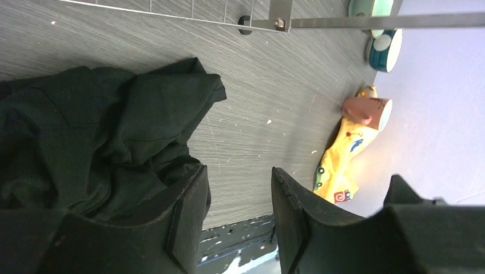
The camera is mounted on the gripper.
**Tell me how wide the mug at (x=366, y=111) is.**
About 68 mm.

**what is distance of the mug at (x=366, y=111) to the camera**
About 609 mm.

**distance camera the black cloth**
About 166 mm.

